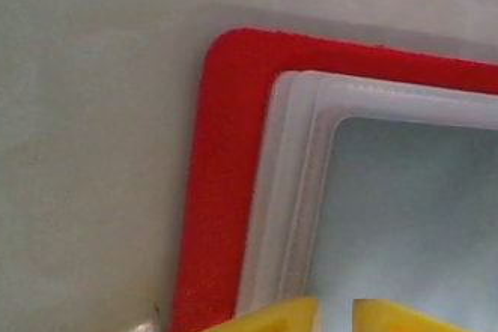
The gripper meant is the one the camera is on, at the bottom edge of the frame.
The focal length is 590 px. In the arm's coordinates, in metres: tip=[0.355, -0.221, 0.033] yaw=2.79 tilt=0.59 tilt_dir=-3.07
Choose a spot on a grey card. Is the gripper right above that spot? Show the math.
Grey card: pixel (440, 214)
Spot straight below the gripper: (305, 298)
Gap right in the image ≈ 0.028 m
Gap up in the image ≈ 0.010 m
Image right, in the arm's axes = (cos(yaw), sin(yaw)) = (cos(2.79), sin(2.79)) = (-0.939, 0.344)
Image up, in the arm's axes = (-sin(yaw), cos(yaw)) = (-0.344, -0.939)
Move = gap right · image right + gap up · image up = 0.028 · (-0.939, 0.344) + 0.010 · (-0.344, -0.939) = (-0.030, 0.000) m
Goal = tip + move = (0.355, -0.221) + (-0.030, 0.000) = (0.325, -0.221) m
Distance to move = √((-0.030)² + 0.000²) = 0.030 m
Lined up (within 0.02 m)? 0.030 ≥ 0.02, so no
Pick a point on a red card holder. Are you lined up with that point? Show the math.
Red card holder: pixel (214, 199)
Spot straight below the gripper: (305, 298)
Gap right in the image ≈ -0.015 m
Gap up in the image ≈ 0.020 m
Image right, in the arm's axes = (cos(yaw), sin(yaw)) = (cos(2.79), sin(2.79)) = (-0.939, 0.344)
Image up, in the arm's axes = (-sin(yaw), cos(yaw)) = (-0.344, -0.939)
Move = gap right · image right + gap up · image up = -0.015 · (-0.939, 0.344) + 0.020 · (-0.344, -0.939) = (0.007, -0.024) m
Goal = tip + move = (0.355, -0.221) + (0.007, -0.024) = (0.362, -0.245) m
Distance to move = √(0.007² + (-0.024)²) = 0.025 m
Lined up (within 0.02 m)? 0.025 ≥ 0.02, so no
